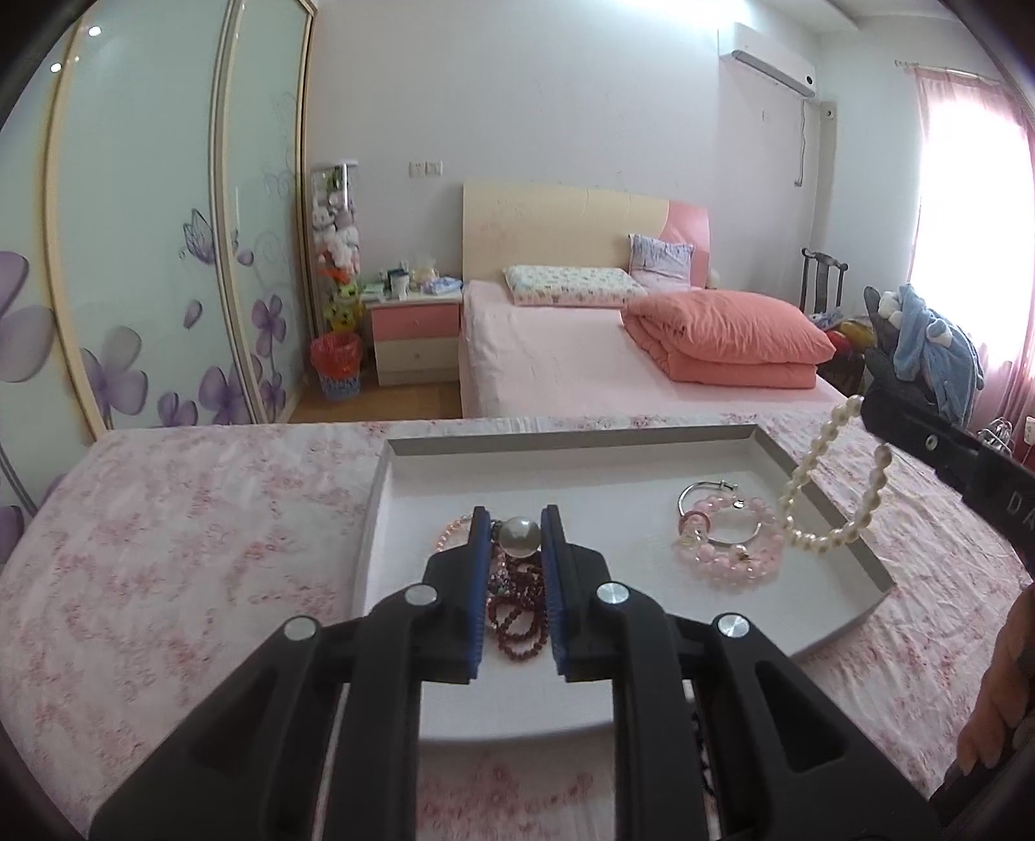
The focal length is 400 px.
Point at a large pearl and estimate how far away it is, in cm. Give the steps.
Location: (519, 535)
Endpoints: (515, 558), (524, 517)
Apparent span = √((524 - 515)² + (558 - 517)²) = 42 px
Real span ≈ 1.3 cm
Distance = focal length × real span / apparent span = 400 × 1.3 / 42 = 12.4 cm
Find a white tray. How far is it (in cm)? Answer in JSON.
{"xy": [616, 483], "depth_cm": 29.4}
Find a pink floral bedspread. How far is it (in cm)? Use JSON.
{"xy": [228, 565], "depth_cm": 20.1}
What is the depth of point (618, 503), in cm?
27.7
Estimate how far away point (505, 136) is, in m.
1.693
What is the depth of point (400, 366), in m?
1.908
